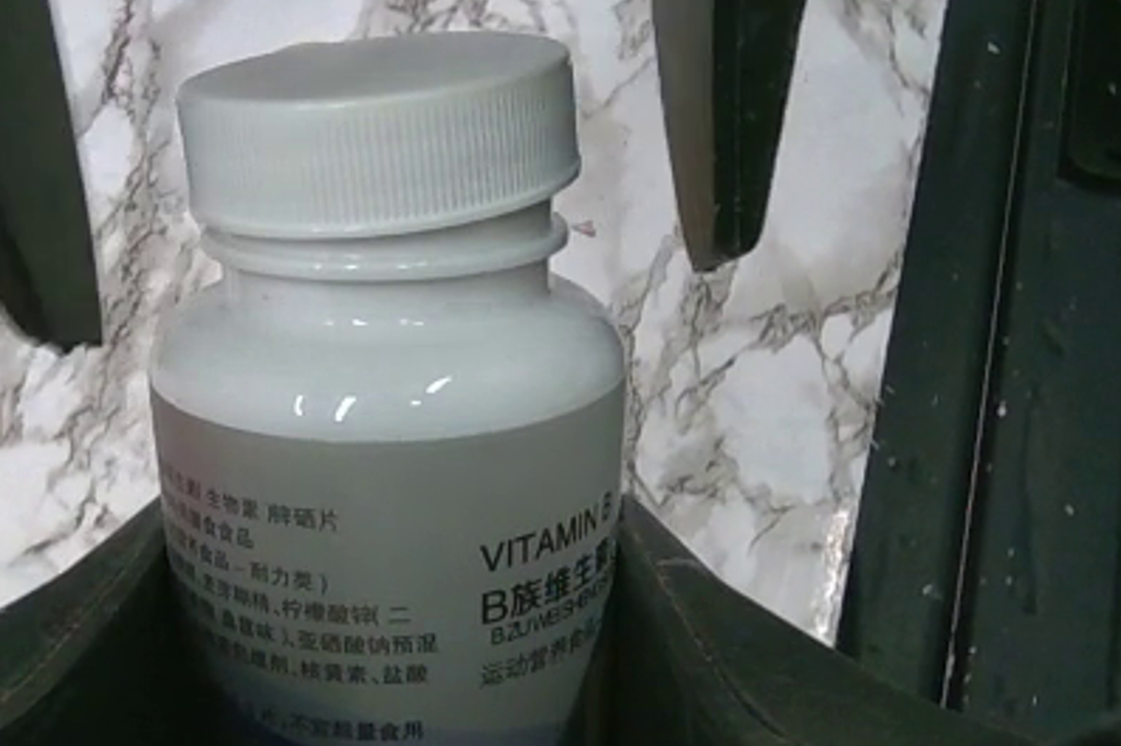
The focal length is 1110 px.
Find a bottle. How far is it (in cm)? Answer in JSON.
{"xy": [385, 405], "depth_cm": 9.7}
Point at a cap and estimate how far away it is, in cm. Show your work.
Position in the image: (450, 128)
Edges: (188, 154), (573, 118)
Apparent span = √((573 - 188)² + (154 - 118)²) = 387 px
Actual span ≈ 3.6 cm
Depth = focal length × actual span / apparent span = 1110 × 3.6 / 387 = 10.3 cm
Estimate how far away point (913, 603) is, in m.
0.334
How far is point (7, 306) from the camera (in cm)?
10.1
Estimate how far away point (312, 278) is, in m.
0.099
